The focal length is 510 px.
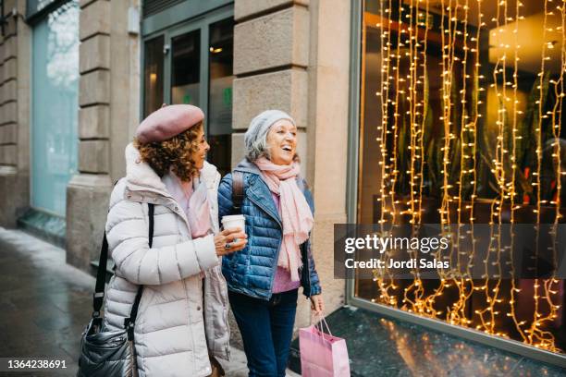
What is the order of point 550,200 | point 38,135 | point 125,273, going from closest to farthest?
point 125,273 → point 550,200 → point 38,135

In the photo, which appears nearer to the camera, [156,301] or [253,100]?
[156,301]

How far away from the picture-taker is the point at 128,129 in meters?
7.54

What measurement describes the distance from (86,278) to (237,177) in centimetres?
510

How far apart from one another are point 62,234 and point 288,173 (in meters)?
7.52

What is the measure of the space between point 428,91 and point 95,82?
16.1 ft

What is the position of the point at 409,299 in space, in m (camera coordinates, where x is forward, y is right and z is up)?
(4.66, 1.16, -1.02)

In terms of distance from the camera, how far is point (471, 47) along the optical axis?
445 centimetres

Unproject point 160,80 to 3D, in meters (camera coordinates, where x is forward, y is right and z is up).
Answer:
(7.13, -1.72, 1.51)

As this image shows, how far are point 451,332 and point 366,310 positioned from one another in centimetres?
81

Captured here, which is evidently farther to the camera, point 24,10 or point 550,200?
point 24,10

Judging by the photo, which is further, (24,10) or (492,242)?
(24,10)

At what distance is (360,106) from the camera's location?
4762mm

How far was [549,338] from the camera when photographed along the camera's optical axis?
3.86m

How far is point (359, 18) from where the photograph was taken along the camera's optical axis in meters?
4.75

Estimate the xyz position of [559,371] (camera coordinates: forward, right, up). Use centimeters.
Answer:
(349, 189, -126)

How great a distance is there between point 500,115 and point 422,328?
1903 millimetres

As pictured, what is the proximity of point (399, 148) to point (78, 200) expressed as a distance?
5.11 meters

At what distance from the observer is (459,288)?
14.5 feet

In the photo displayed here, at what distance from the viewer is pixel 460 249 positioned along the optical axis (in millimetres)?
4453

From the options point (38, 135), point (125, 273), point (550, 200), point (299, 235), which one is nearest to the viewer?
point (125, 273)

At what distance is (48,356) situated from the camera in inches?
174

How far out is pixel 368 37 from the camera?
4824 mm
